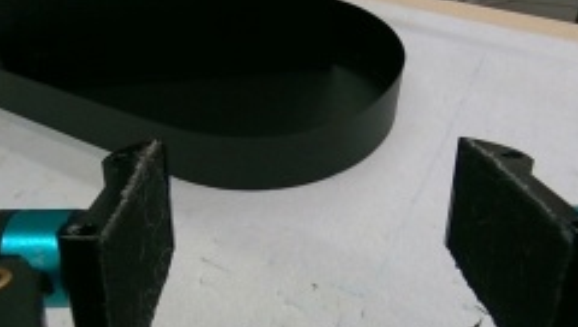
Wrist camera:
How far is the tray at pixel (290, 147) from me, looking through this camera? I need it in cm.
~22.1 centimetres.

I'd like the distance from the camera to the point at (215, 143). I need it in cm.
~22.0 centimetres.

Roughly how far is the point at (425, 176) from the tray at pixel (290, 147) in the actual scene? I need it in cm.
~6.7 centimetres.

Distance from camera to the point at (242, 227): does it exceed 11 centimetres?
Yep.

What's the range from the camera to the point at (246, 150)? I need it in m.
~0.220 metres.

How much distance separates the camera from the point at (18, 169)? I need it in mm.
~247 millimetres.

